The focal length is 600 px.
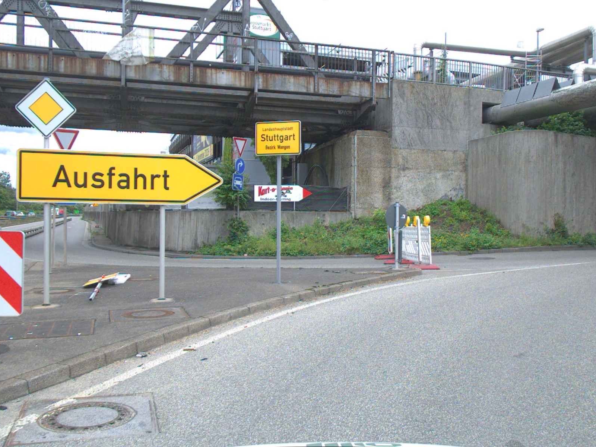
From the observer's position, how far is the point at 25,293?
5.73 metres

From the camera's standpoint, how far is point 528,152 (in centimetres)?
2283

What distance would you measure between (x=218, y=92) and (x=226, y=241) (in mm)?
6048

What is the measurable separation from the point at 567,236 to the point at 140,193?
18443 millimetres

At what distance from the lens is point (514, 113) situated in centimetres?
2512

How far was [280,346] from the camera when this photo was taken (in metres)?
7.17

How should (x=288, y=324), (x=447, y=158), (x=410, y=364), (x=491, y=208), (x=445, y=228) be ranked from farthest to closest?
(x=447, y=158) > (x=491, y=208) > (x=445, y=228) > (x=288, y=324) > (x=410, y=364)

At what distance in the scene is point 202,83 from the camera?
23.5 m

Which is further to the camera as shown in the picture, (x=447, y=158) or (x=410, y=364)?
(x=447, y=158)

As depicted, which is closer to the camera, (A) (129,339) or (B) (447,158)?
(A) (129,339)

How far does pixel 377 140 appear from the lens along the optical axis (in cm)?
2527

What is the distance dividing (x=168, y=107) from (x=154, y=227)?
16.2ft

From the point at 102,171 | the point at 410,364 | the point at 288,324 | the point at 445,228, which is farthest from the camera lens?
the point at 445,228

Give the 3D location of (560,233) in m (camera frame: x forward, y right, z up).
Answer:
(21.68, 9.62, -0.36)

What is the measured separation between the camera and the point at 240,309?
8.77 m

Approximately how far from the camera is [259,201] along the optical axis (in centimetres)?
2419

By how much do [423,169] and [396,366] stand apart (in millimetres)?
20326

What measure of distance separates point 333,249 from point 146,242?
9655mm

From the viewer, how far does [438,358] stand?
6.53m

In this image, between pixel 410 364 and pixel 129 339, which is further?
pixel 129 339

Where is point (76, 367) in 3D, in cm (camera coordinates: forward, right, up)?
(576, -209, -130)

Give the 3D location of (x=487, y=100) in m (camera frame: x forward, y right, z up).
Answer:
(26.60, 8.47, 5.25)

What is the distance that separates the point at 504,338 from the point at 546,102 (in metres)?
18.1
